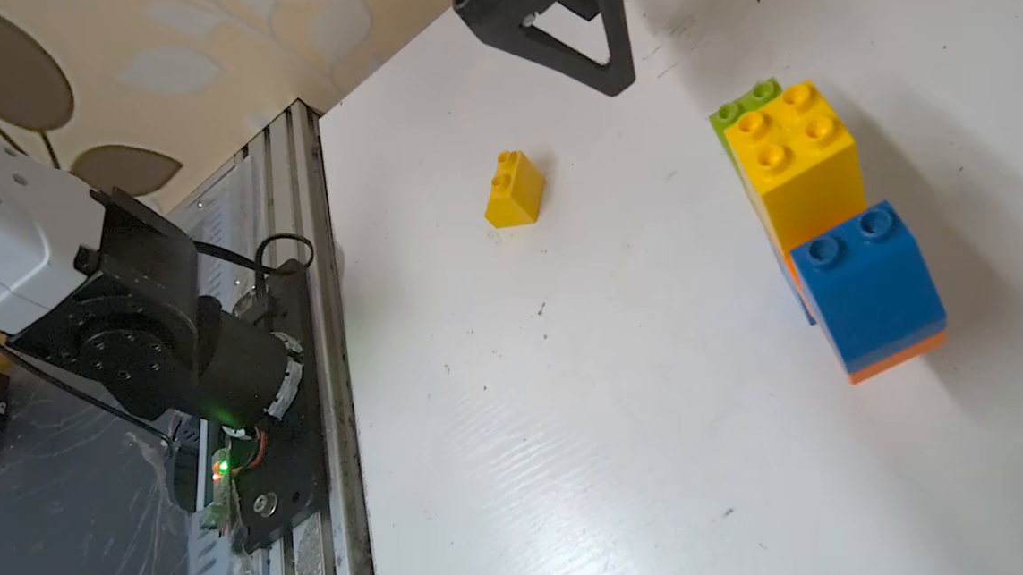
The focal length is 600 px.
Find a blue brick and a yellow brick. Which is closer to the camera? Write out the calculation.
Blue brick: at (863, 273), depth ≈ 18.0 cm
Yellow brick: at (517, 188), depth ≈ 35.7 cm
Comparison: 18.0 < 35.7
Closer: blue brick
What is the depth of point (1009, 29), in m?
0.275
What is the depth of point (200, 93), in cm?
57.9
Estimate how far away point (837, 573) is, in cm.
22.2
